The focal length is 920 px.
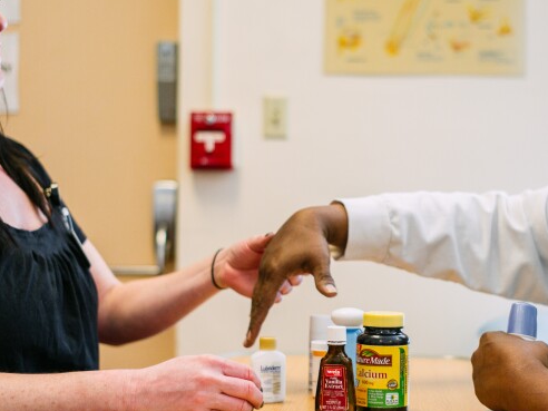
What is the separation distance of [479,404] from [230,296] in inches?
56.3

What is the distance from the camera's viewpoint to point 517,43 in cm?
282

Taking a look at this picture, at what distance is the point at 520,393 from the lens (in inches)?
54.0

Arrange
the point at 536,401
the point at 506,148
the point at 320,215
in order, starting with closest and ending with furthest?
the point at 536,401 < the point at 320,215 < the point at 506,148

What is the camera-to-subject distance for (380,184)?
113 inches

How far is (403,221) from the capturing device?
6.44ft

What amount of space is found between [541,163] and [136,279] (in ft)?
4.66

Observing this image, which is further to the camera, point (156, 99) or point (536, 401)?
point (156, 99)

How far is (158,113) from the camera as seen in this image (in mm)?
3166

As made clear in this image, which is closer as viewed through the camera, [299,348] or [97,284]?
[97,284]

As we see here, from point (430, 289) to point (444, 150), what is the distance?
17.2 inches

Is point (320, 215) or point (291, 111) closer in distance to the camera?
point (320, 215)

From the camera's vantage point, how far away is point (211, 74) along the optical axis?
2.91 metres

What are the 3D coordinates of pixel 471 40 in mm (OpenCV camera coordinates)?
(617, -515, 2836)

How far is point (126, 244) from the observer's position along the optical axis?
10.5 feet

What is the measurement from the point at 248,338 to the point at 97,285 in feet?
1.79

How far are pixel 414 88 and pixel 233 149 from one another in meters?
0.60

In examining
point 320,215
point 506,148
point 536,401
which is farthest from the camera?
point 506,148

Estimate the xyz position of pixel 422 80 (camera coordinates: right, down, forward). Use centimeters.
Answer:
(47, -39, 286)

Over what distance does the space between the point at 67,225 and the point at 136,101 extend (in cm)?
132

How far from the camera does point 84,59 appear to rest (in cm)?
322

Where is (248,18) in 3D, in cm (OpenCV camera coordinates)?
(-8, -59, 290)

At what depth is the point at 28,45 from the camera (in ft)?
10.7
